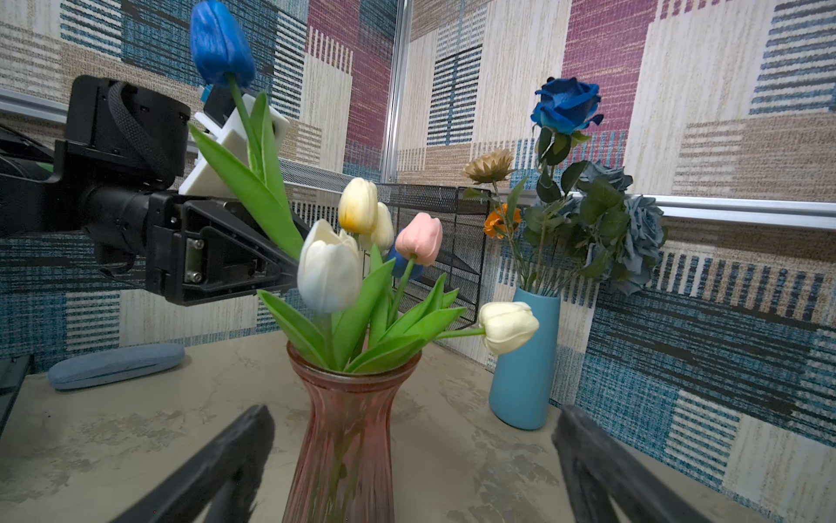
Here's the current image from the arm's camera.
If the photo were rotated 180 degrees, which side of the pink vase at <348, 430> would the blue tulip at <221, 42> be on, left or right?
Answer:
Right
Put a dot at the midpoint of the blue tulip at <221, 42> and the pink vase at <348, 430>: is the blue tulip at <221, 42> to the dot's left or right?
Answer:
Left
